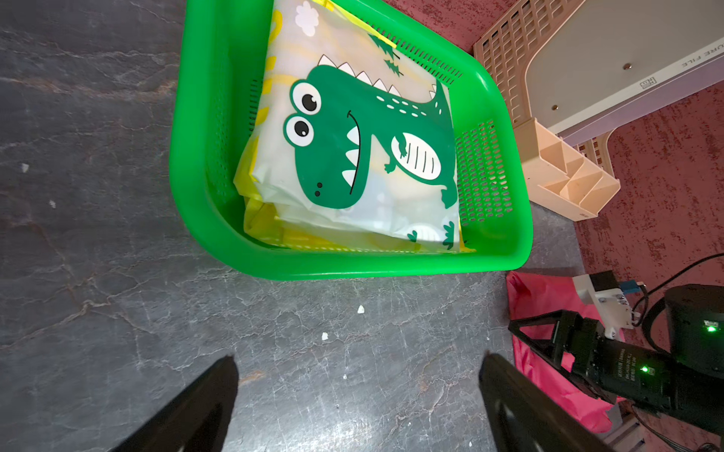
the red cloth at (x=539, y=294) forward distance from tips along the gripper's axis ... 25.8 centimeters.
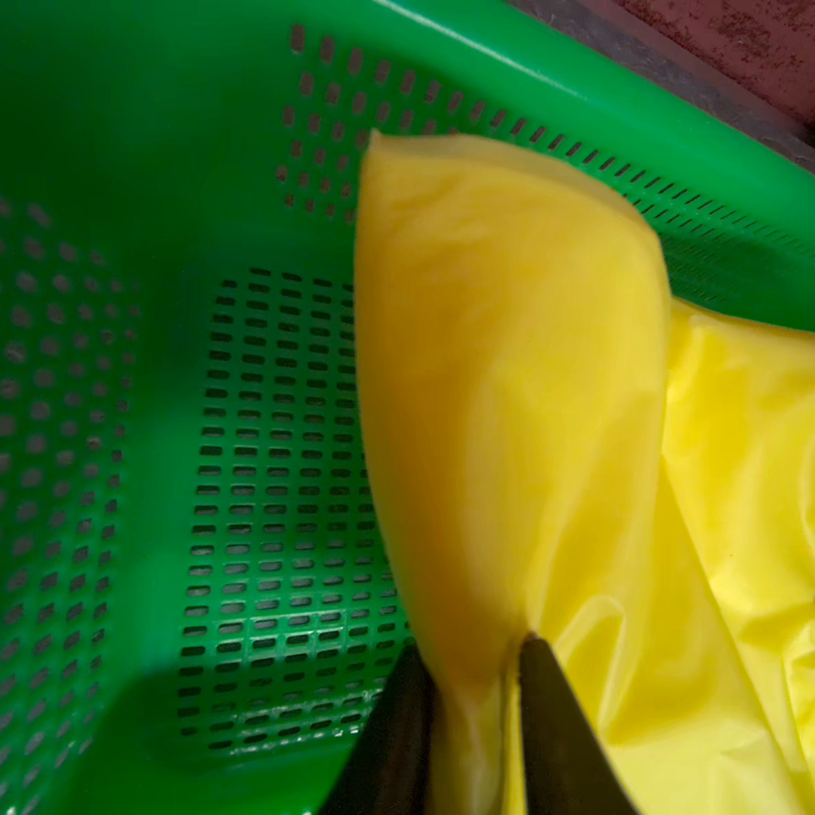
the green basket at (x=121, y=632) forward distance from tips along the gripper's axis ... 3.9 centimeters.
